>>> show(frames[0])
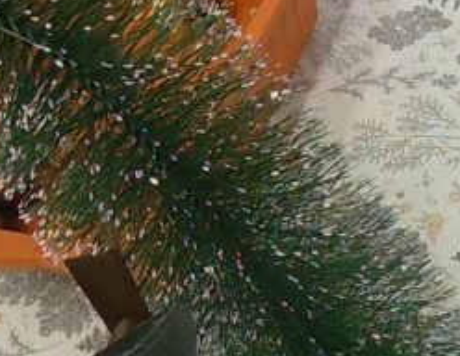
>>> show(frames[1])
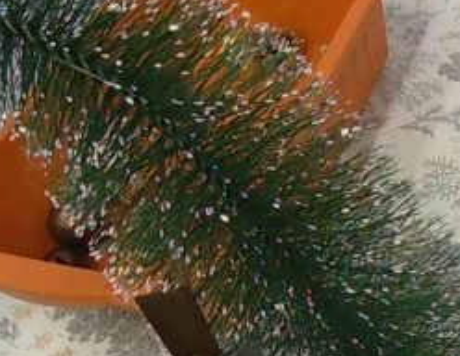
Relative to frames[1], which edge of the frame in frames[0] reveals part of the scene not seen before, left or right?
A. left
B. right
B. right
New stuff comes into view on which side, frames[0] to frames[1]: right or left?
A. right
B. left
B. left
